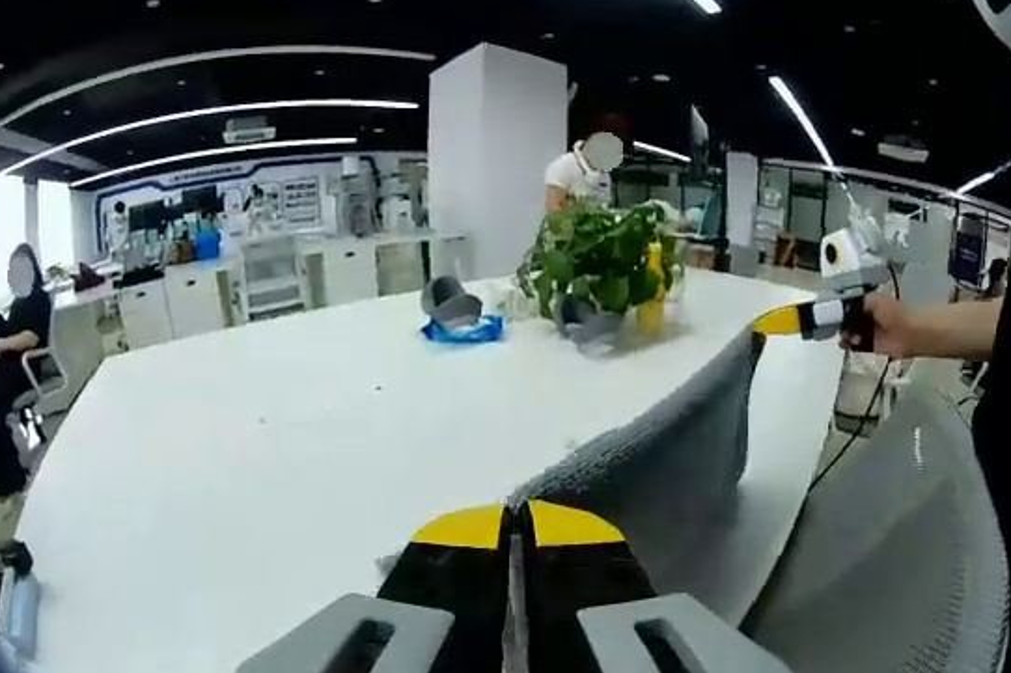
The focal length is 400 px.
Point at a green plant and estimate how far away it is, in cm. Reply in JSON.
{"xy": [588, 252], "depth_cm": 82.2}
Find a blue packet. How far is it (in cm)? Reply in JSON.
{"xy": [489, 330], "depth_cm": 82.9}
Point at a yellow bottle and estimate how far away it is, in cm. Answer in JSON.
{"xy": [650, 315], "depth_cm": 85.9}
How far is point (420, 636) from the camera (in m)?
0.05
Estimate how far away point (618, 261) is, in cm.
80.0
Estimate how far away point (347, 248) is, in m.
2.60
